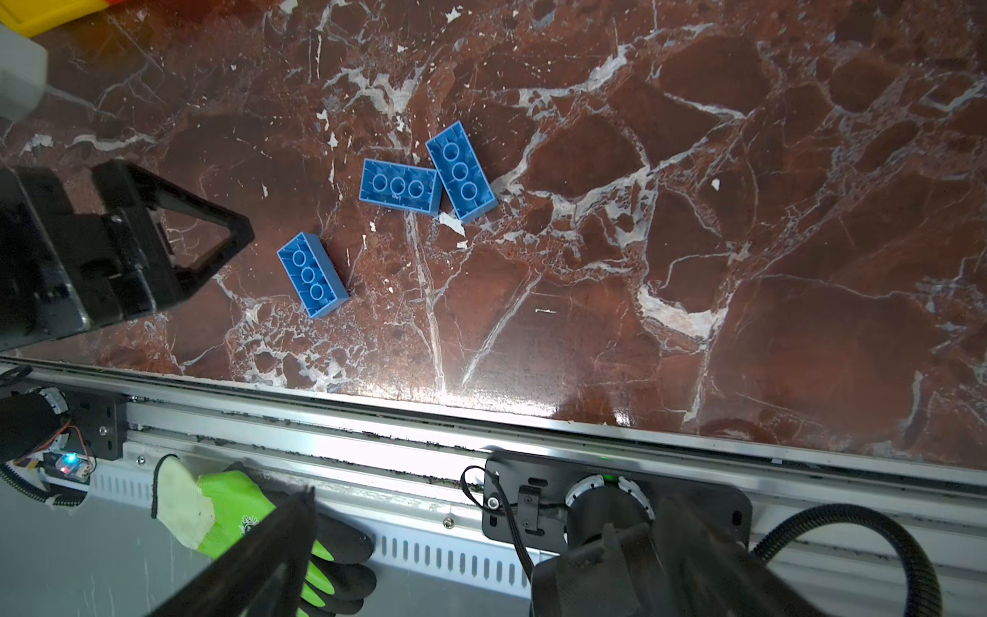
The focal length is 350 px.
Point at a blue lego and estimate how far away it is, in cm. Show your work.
Position in the image: (303, 255)
Endpoints: (293, 284), (332, 264)
Apparent size = √((332 - 293)² + (284 - 264)²) = 44 px
True size ≈ 3.9 cm
Distance from the camera = focal length × true size / apparent size = 350 × 3.9 / 44 = 31.0 cm
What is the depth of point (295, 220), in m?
0.328
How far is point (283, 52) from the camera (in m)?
0.318
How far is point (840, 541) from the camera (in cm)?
25.2
